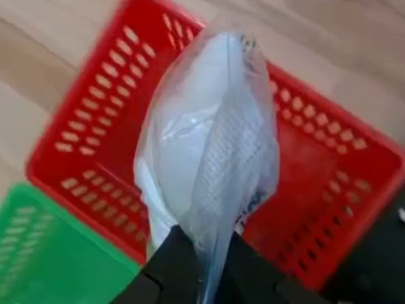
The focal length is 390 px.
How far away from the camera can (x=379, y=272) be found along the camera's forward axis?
21.2 centimetres

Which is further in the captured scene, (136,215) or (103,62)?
(136,215)

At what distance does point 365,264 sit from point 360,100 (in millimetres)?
92

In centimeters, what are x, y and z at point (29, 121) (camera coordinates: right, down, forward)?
(-11.6, -2.1, 25.4)

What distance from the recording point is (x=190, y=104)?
10.0 cm

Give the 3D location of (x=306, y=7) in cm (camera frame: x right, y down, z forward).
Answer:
(5.9, -8.3, 23.6)

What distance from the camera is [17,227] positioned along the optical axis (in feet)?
0.701

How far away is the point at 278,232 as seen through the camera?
0.768 feet

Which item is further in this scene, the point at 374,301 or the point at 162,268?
the point at 374,301

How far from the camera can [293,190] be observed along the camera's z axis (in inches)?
9.20

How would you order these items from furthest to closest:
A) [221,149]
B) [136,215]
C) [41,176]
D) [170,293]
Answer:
[136,215], [41,176], [221,149], [170,293]

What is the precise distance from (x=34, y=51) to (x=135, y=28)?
0.093m

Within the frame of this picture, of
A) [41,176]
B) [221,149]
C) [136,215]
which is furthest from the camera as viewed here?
[136,215]

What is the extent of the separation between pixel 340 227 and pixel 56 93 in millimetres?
188

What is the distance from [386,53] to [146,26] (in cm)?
13.5

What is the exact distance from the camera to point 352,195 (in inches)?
7.98

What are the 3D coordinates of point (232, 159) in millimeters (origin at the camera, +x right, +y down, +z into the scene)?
(7, 2, 92)

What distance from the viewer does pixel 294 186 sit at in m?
0.234

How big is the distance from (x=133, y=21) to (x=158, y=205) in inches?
4.98

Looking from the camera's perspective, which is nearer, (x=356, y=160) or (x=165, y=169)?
(x=165, y=169)

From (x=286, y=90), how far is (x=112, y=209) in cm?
10.9

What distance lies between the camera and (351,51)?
0.235 m

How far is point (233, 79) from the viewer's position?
99mm
